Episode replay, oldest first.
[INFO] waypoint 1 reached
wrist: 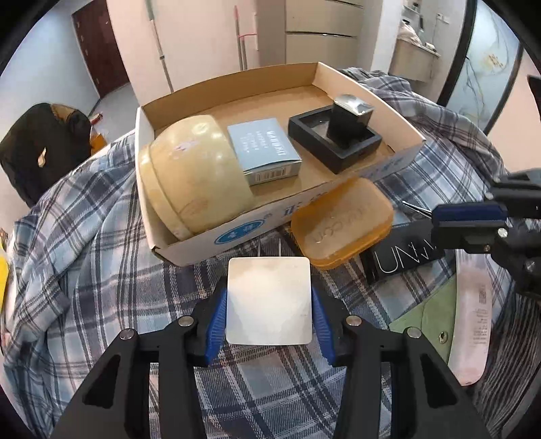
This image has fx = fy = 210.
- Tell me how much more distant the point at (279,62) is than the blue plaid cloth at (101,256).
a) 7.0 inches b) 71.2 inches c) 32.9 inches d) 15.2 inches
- c
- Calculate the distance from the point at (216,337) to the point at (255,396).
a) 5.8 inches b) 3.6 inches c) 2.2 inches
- c
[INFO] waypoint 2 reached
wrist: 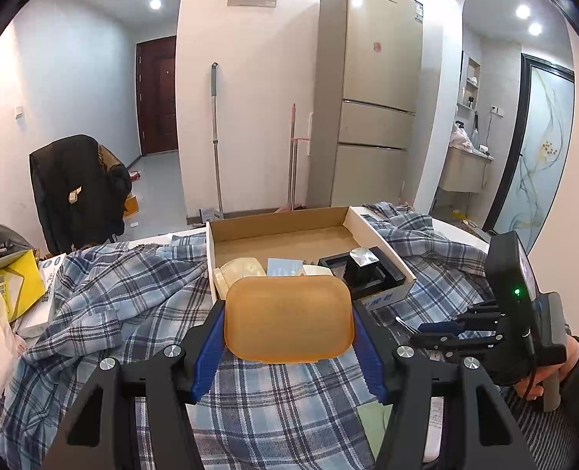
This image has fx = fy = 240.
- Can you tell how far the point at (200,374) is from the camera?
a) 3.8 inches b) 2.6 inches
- b
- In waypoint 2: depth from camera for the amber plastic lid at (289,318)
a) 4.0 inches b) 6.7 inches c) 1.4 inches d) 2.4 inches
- a
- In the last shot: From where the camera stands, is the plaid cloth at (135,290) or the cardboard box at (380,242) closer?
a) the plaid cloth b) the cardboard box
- a
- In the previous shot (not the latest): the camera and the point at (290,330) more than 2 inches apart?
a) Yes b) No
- a
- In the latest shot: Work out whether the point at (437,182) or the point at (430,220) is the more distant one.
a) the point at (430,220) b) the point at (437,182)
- b
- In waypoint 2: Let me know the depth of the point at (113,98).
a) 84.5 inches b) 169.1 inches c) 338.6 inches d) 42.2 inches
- a
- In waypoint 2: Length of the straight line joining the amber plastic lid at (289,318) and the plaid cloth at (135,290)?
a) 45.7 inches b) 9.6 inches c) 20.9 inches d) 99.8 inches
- b
